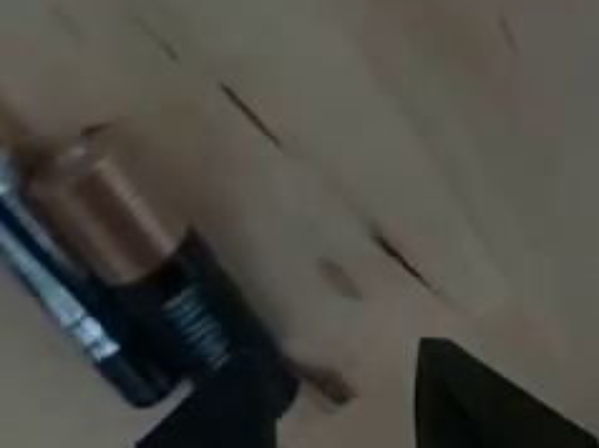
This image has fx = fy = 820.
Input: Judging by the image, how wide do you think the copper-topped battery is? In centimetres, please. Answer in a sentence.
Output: It's about 1.1cm across.
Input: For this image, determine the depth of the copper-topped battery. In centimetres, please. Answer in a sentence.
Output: It's roughly 10.7cm from the lens.
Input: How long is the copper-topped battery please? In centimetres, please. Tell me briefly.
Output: Roughly 2.0cm.
